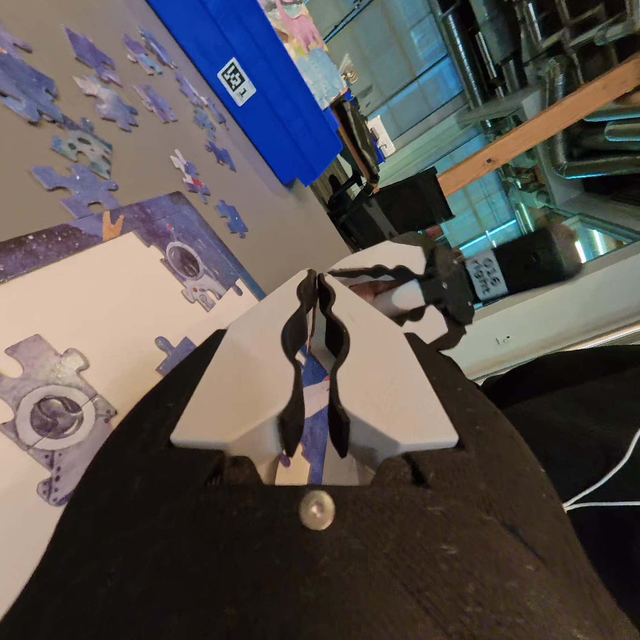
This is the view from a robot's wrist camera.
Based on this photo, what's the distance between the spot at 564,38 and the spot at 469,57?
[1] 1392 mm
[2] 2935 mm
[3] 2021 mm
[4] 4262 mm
3
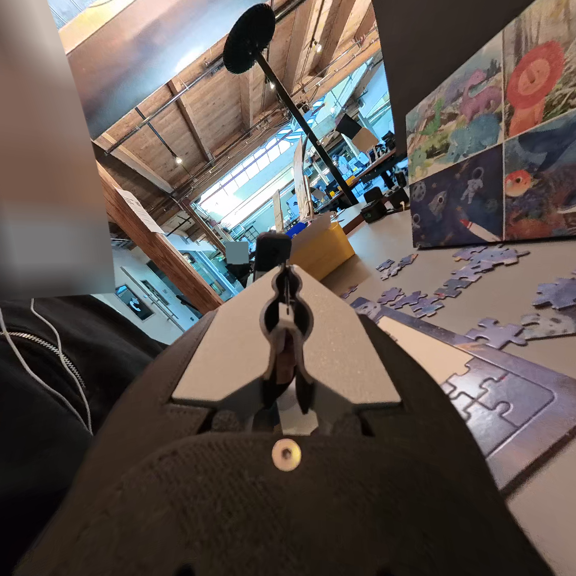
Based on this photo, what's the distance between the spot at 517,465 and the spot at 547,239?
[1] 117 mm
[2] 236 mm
2
